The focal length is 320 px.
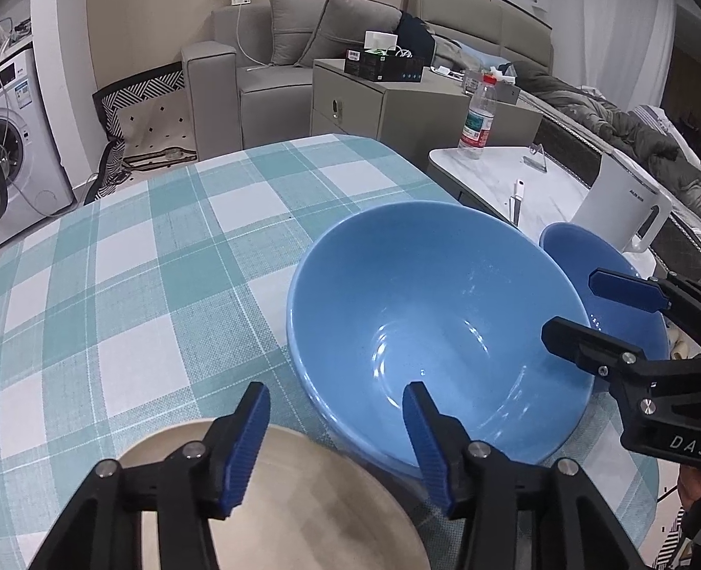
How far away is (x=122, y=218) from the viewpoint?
1.022 ft

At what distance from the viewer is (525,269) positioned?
0.19 m

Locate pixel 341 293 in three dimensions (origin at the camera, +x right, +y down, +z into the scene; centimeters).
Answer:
(-0.6, 0.5, 18.6)

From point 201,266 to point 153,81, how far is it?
175.7cm

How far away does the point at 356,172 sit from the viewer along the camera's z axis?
40.9cm

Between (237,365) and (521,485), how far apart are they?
0.662 ft

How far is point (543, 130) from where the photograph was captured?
47.27 inches

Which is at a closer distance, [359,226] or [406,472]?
[406,472]

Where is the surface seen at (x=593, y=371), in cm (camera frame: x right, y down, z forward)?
(11.2, 3.6, 10.7)

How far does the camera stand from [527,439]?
12.7 centimetres

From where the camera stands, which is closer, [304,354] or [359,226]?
[304,354]

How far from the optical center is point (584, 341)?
11.5 centimetres

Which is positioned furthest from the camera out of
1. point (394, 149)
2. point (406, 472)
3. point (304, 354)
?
point (394, 149)

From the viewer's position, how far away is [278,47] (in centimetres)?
123.8

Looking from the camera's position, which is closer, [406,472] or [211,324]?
[406,472]

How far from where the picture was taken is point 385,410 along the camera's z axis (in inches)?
6.99

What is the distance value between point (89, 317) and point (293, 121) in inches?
45.88

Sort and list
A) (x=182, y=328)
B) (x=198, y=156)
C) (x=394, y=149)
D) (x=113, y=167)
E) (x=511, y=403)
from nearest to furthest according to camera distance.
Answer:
(x=511, y=403) → (x=182, y=328) → (x=394, y=149) → (x=198, y=156) → (x=113, y=167)

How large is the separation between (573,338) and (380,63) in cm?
73.6

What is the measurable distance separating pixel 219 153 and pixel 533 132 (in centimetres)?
122.1

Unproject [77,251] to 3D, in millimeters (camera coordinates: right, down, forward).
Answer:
(-327, -49, 270)

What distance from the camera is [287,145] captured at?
0.45 metres

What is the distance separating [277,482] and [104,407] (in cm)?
15.0
